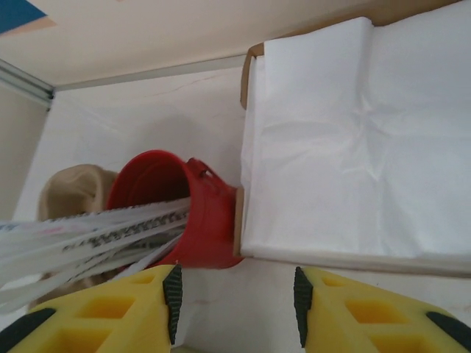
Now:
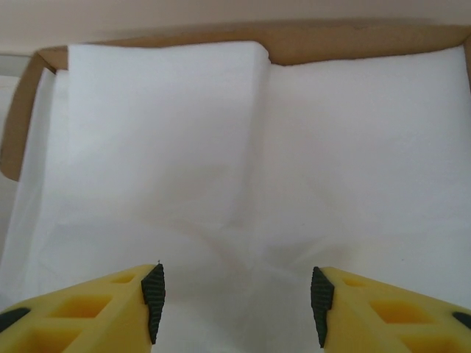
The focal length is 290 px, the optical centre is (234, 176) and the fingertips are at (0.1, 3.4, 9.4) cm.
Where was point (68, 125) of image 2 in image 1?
[265, 81]
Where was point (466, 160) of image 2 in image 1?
out of view
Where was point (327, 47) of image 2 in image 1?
[412, 6]
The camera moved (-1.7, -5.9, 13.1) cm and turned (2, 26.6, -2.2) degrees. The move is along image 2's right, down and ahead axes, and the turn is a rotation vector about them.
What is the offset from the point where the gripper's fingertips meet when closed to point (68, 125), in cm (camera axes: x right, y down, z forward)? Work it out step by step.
In image 1: (265, 81)
Lens distortion: small
With the camera's turn undone = (265, 81) rotated by (-2, -26.6, 2.2) degrees = (130, 86)
Parallax in x = 130 - 68 = 62 px
Pixels from centre = 130 - 234 = -104 px
Depth = (focal length * move right - pixels from centre * move ahead) / parallax = (290 * (-1.7) - (-104) * 13.1) / 62 = (-493 - (-1362.4)) / 62 = 869.4 / 62 = 14.0 cm
Right of the camera = (x - centre x) * depth / focal length = (68 - 234) * 14.0 / 290 = -8.0 cm
Down from the camera = (y - centre y) * depth / focal length = (125 - 176) * 14.0 / 290 = -2.5 cm
From the fingertips = (right, down, depth) - fingertips = (-8.0, -2.5, 14.0) - (0.1, 3.4, 9.4) = (-8.1, -5.9, 4.6) cm
Between the fingers? no
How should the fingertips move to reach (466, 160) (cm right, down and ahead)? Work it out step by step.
In image 1: out of view, so can't triangulate
Depth: about 12.1 cm
Right of the camera = (x - centre x) * depth / focal length = (466 - 234) * 12.1 / 290 = 9.7 cm
Down from the camera = (y - centre y) * depth / focal length = (160 - 176) * 12.1 / 290 = -0.7 cm
From the fingertips = (right, down, depth) - fingertips = (9.7, -0.7, 12.1) - (0.1, 3.4, 9.4) = (9.6, -4.1, 2.7) cm
Between the fingers? no
